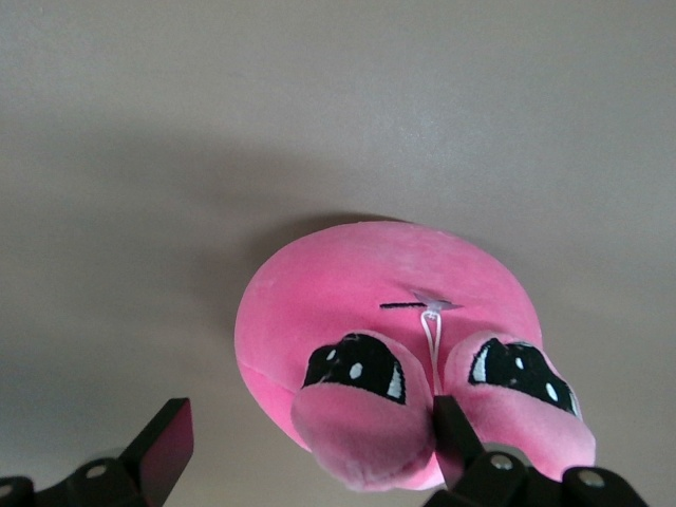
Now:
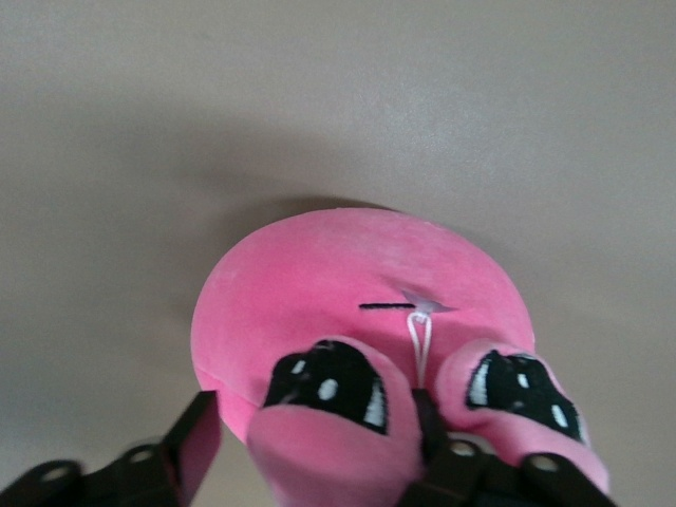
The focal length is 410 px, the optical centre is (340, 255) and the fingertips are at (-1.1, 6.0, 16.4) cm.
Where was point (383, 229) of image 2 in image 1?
[400, 239]
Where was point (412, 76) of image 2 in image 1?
[423, 102]
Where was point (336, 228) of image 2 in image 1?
[358, 240]
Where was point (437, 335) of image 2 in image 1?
[447, 328]
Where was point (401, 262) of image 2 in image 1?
[416, 267]
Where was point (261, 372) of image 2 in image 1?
[299, 362]
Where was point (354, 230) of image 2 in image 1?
[374, 241]
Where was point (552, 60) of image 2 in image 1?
[547, 83]
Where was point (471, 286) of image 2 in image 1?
[479, 287]
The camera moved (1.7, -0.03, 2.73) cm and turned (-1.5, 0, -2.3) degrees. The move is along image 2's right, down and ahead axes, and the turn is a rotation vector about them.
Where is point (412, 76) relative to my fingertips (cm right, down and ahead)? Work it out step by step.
Match in image 1: (423, 102)
Lens distortion: small
Corrected for the turn = (423, 102) rotated by (1.5, 0, 2.3) degrees = (430, 93)
Disparity in x = 430 - 412 = 18 px
Pixels from centre = 430 - 340 = 90 px
Depth = (focal length × move right - pixels from centre × move ahead) / disparity = (410 × 1.7 - 90 × 2.73) / 18 = (697 - 245.7) / 18 = 451.3 / 18 = 25.1 cm
Right of the camera = (x - centre x) × depth / focal length = (412 - 340) × 25.1 / 410 = 4.4 cm
Down from the camera = (y - centre y) × depth / focal length = (76 - 255) × 25.1 / 410 = -11.0 cm
Offset = (right, down, depth) - fingertips = (4.4, -11.0, 25.1) - (-1.1, 6.0, 16.4) = (5.5, -17.0, 8.7) cm
If I closed now, would that point be between the fingertips? no
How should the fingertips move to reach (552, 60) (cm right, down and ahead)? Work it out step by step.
Match in image 1: (547, 83)
Lens distortion: small
Corrected for the turn = (547, 83) rotated by (1.5, 0, 2.3) degrees = (556, 79)
Disparity in y = 79 - 60 = 19 px
Pixels from centre = 79 - 255 = -176 px
Depth = (focal length × move down - pixels from centre × move ahead) / disparity = (410 × (-0.03) - (-176) × 2.73) / 19 = (-12.3 - (-480.48)) / 19 = 468.18 / 19 = 24.6 cm
Right of the camera ≈ 12.9 cm
Down from the camera ≈ -11.8 cm
Offset = (right, down, depth) - fingertips = (12.9, -11.8, 24.6) - (-1.1, 6.0, 16.4) = (14.0, -17.8, 8.2) cm
If I closed now, would that point be between the fingertips? no
